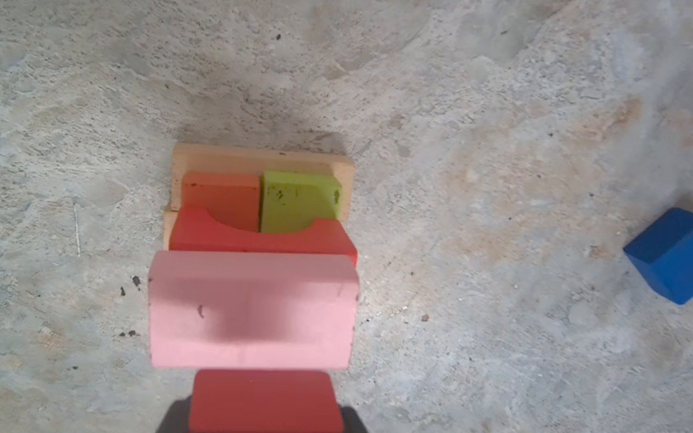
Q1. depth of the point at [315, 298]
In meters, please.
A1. Approx. 0.122 m

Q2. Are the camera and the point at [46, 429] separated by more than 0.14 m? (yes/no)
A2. Yes

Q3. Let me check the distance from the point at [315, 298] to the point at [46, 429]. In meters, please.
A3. Approx. 0.182 m

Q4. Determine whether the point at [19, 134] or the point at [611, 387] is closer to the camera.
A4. The point at [19, 134]

